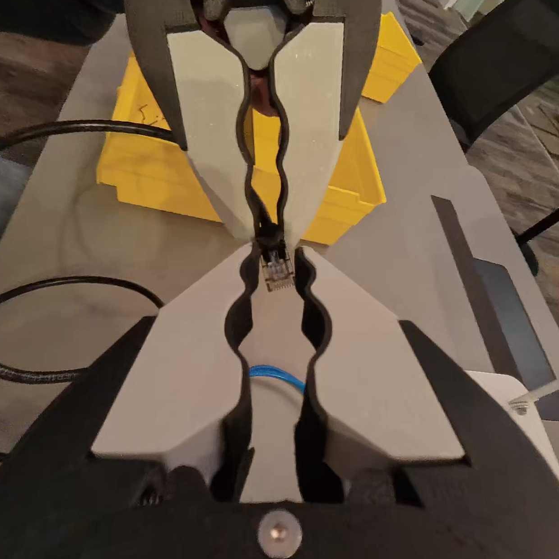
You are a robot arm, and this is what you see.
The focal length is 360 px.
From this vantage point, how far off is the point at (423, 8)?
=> 397.2 cm
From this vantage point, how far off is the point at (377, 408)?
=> 7.1 cm
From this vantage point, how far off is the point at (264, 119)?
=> 52.8 cm
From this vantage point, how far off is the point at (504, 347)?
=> 51.4 cm
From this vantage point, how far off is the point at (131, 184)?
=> 36.9 cm
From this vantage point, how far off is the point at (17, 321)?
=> 29.8 cm
